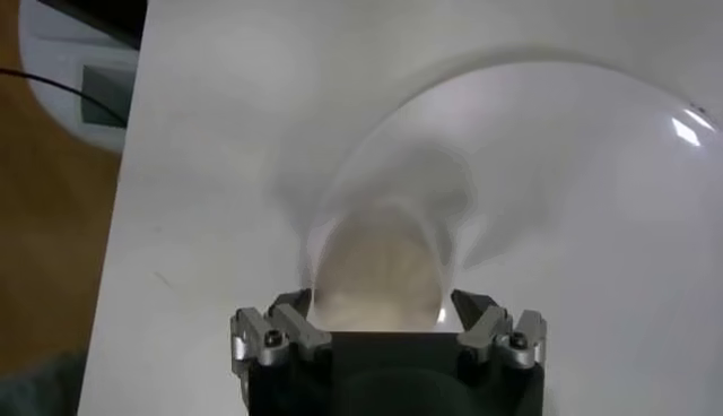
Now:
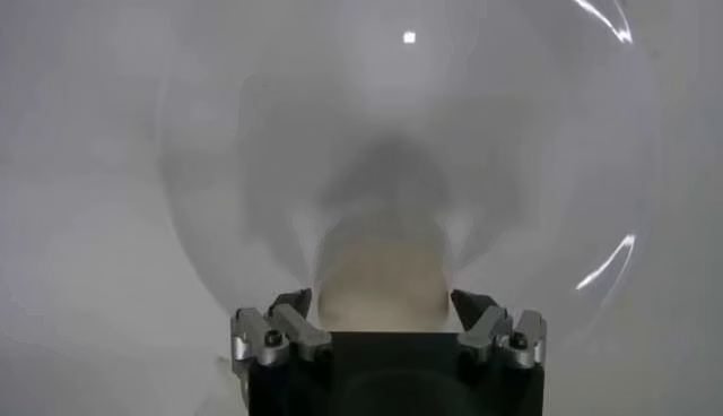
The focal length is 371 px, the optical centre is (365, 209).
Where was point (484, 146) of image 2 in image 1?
[604, 315]
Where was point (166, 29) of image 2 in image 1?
[313, 178]
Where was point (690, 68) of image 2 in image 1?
out of view
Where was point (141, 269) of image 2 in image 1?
hidden
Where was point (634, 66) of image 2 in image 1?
out of view
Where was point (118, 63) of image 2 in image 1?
[268, 205]
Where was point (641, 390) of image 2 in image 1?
out of view
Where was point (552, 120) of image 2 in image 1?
[682, 296]
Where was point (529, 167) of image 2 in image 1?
[651, 342]
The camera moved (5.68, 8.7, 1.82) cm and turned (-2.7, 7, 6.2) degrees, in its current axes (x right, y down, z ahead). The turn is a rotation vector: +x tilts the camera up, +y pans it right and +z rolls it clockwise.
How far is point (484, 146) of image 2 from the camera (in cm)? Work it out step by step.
In image 1: (604, 315)
Lens distortion: small
Without the rotation = (604, 315) rotated by (2.7, -7, -6.2) degrees = (550, 268)
Shift in y = 268 − 146 = 122 px
Pixels from centre = 268 − 209 = 59 px
Depth = (focal length × move down − pixels from centre × move ahead) ÷ shift = (371 × 8.7 − 59 × 1.82) ÷ 122 = (3227.7 − 107.38) ÷ 122 = 3120.32 ÷ 122 = 25.6 cm
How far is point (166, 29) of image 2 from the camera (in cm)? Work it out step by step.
In image 1: (313, 178)
Lens distortion: small
Without the rotation = (313, 178) rotated by (2.7, -7, -6.2) degrees = (261, 168)
Shift in y = 168 − 29 = 139 px
Pixels from centre = 168 − 209 = -41 px
Depth = (focal length × move down − pixels from centre × move ahead) ÷ shift = (371 × 8.7 − (-41) × 1.82) ÷ 139 = (3227.7 − (-74.62)) ÷ 139 = 3302.32 ÷ 139 = 23.8 cm
